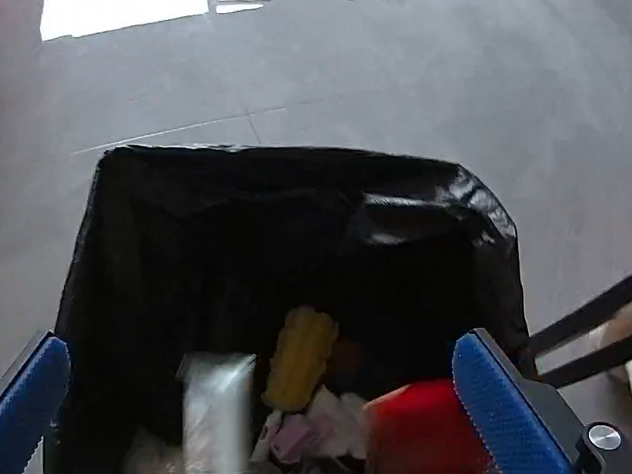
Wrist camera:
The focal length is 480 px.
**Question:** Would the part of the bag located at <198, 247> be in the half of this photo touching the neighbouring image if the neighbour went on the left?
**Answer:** Yes

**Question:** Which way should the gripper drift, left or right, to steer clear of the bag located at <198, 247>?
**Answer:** Right

